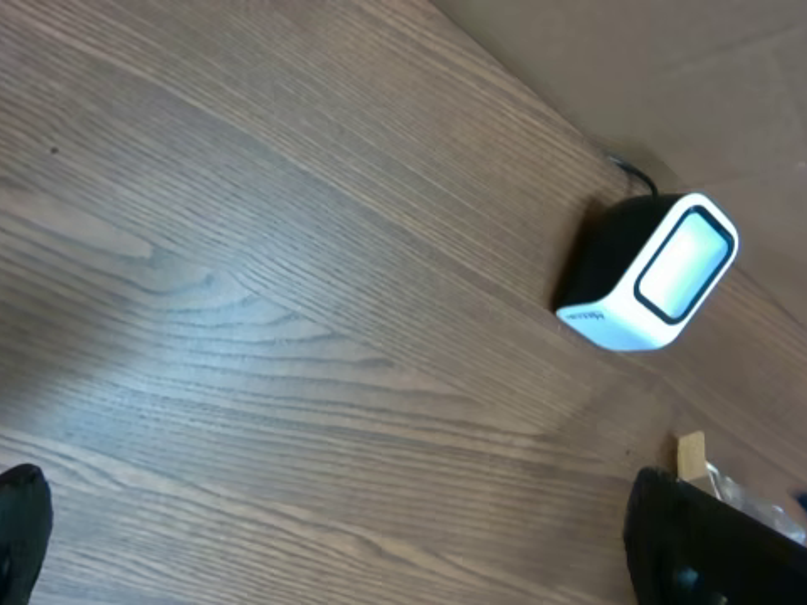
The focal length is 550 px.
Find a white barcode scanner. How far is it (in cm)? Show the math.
Position in the image: (658, 249)
Edge pixels: (591, 339), (697, 194)
Span in pixels = √((697 - 591)² + (339 - 194)²) = 180 px
Physical span ≈ 14.0 cm
Depth = focal length · physical span / span in pixels = 550 · 14.0 / 180 = 42.8 cm
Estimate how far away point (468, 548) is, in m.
0.438
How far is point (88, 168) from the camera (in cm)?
30.6
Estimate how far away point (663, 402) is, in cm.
54.7
